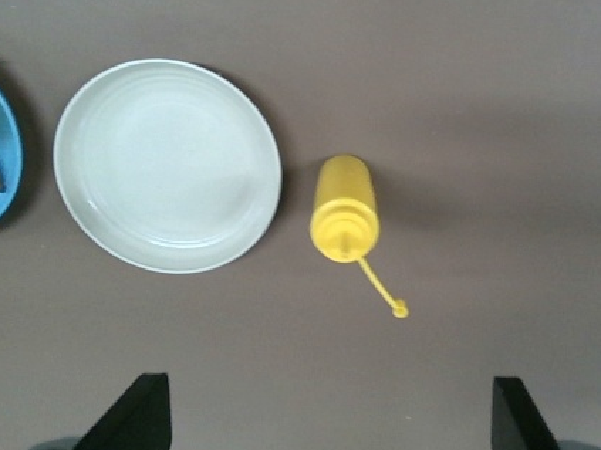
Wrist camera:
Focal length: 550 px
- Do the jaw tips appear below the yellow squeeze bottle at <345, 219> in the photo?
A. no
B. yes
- B
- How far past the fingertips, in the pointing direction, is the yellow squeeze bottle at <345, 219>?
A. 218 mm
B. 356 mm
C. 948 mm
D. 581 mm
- A
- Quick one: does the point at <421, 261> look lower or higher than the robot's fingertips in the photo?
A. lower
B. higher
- B
